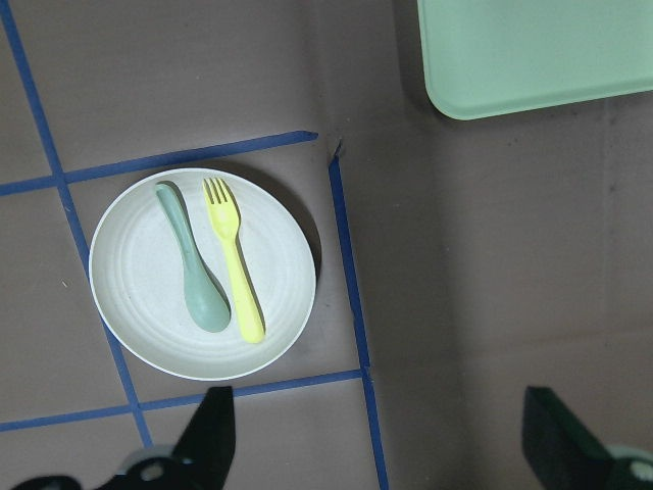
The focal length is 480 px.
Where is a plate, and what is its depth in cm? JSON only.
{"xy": [135, 262], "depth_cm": 43.9}
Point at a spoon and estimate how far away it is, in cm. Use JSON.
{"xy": [207, 306], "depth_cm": 44.6}
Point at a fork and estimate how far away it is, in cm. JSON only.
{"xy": [220, 204], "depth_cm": 41.5}
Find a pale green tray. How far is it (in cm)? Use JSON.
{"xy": [500, 56], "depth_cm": 39.2}
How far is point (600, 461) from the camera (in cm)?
9.9
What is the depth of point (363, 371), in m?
0.477
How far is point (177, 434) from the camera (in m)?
0.496
